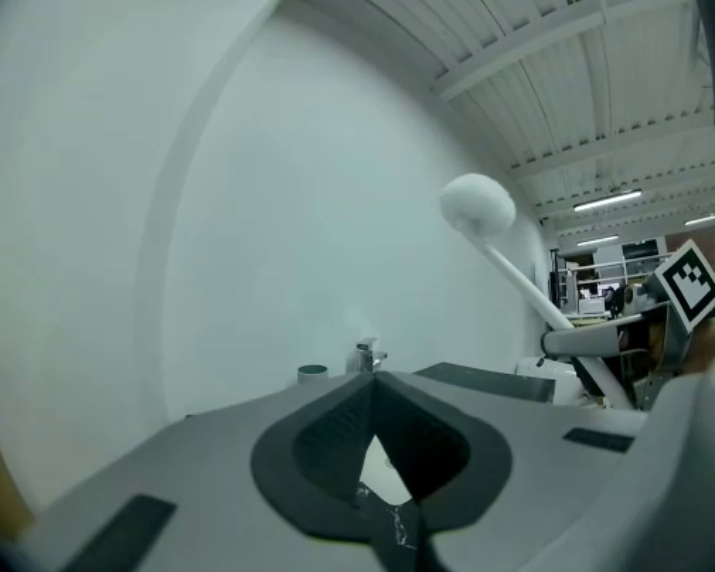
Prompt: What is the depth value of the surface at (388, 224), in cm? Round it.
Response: Relative to the camera, the surface at (388, 224) sits at a depth of 98 centimeters.

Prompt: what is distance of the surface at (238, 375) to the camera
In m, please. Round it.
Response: The camera is separated from the surface at (238, 375) by 0.57 meters.

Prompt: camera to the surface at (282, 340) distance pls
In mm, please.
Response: From where the picture was taken, the surface at (282, 340) is about 662 millimeters away.

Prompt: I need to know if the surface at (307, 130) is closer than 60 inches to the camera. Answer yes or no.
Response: Yes.

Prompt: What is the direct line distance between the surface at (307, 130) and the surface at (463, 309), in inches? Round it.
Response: The estimated distance from the surface at (463, 309) to the surface at (307, 130) is 54 inches.

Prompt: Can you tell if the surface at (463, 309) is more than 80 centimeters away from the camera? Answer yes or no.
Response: Yes.

